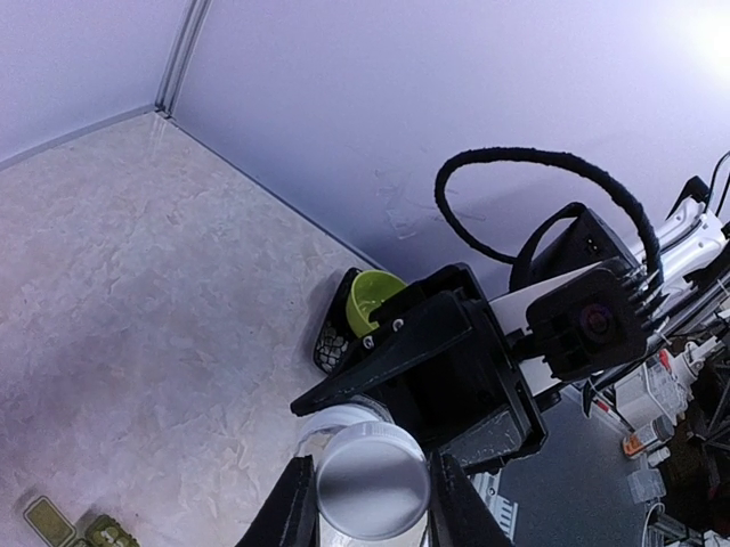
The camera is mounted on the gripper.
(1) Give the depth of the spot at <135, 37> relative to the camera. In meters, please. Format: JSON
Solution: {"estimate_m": 0.50}
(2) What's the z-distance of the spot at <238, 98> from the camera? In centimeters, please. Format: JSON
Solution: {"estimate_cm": 66}
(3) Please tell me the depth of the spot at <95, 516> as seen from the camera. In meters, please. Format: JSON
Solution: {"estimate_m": 0.24}
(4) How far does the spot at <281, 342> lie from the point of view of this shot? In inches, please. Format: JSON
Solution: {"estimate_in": 18}
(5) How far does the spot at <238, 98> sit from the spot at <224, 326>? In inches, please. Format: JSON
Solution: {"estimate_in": 18}
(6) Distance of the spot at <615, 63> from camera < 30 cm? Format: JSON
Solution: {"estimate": false}
